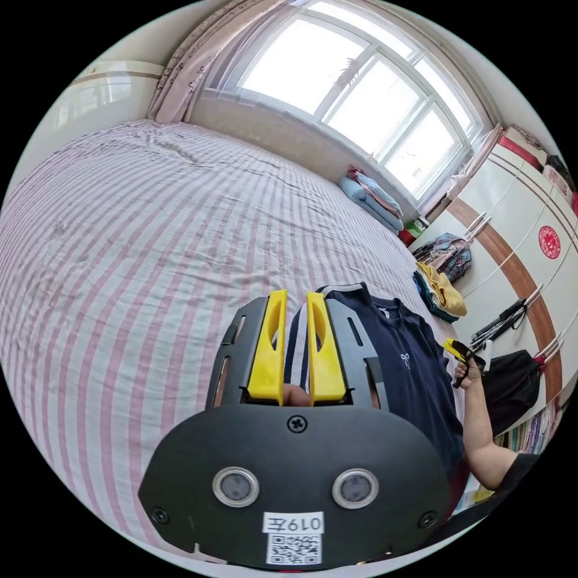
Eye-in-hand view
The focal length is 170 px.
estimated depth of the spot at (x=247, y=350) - 3.1in
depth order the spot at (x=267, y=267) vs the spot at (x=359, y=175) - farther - the spot at (x=359, y=175)
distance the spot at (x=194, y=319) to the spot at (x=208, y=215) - 8.8in
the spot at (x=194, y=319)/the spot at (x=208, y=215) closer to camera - the spot at (x=194, y=319)
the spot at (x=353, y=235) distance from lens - 23.3in
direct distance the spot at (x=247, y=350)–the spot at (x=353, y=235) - 24.6in
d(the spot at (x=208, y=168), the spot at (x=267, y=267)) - 17.0in
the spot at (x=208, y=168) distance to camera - 16.1in
